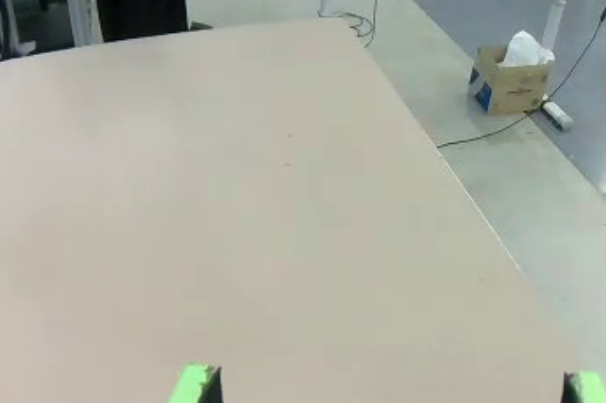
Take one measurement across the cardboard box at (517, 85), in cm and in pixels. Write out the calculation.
Actual size ≈ 31.9 cm
Endpoints: (473, 72), (544, 94)
Size in pixels = √((544 − 473)² + (94 − 72)²) = 74 px
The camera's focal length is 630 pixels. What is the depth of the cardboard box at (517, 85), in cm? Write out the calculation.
Distance = focal length × actual size / size in pixels = 630 × 31.9 / 74 = 271.6 cm
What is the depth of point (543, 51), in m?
2.50
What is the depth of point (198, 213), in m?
0.68
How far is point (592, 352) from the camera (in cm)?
171.4
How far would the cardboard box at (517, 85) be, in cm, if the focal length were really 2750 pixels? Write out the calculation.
Distance = focal length × actual size / size in pixels = 2750 × 31.9 / 74 = 1185.5 cm
